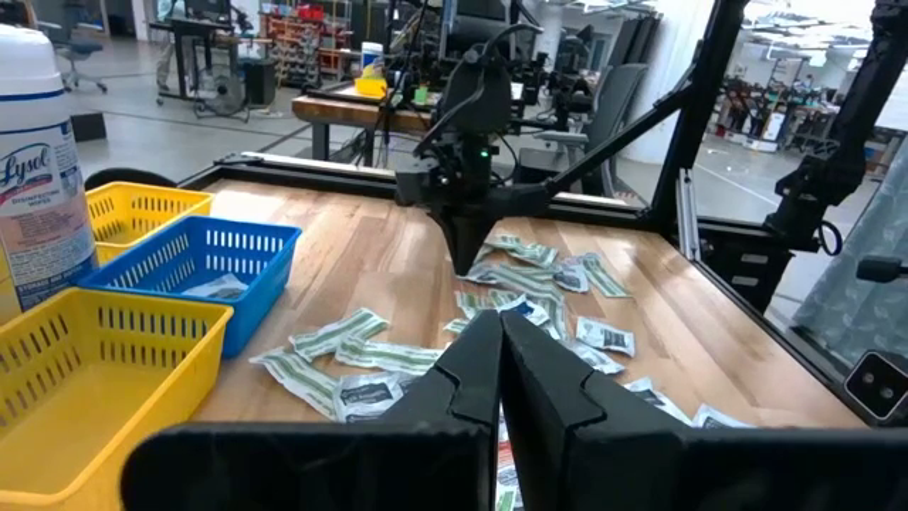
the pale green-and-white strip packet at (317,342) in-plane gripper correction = Left by 5.0 inches and down by 5.5 inches
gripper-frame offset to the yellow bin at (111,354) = Left by 10.0 inches, down by 4.6 inches and forward by 7.1 inches
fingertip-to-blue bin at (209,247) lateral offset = Left by 10.1 inches
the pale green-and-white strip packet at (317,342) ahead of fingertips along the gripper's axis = 9.3 inches
